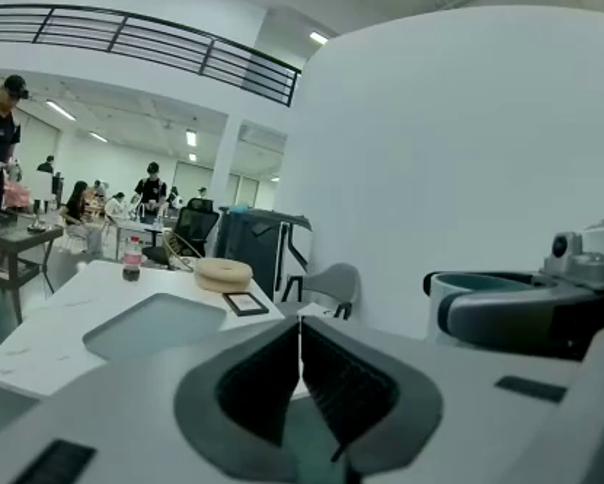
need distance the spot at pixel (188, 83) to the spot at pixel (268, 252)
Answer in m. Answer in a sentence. The straight-line distance between the spot at pixel (188, 83) and the spot at pixel (268, 252) is 2.75 m.
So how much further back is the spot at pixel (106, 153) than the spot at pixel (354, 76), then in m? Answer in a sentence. Depth-wise, the spot at pixel (106, 153) exceeds the spot at pixel (354, 76) by 2.74 m.
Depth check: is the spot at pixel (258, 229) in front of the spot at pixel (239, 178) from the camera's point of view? Yes
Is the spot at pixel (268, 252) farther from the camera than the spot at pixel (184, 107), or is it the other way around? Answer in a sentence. Checking the spot at pixel (268, 252) against the spot at pixel (184, 107), the farther from the camera turns out to be the spot at pixel (184, 107).
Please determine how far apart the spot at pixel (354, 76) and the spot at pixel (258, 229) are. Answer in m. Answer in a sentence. The real-world distance between the spot at pixel (354, 76) and the spot at pixel (258, 229) is approximately 1.82 m.
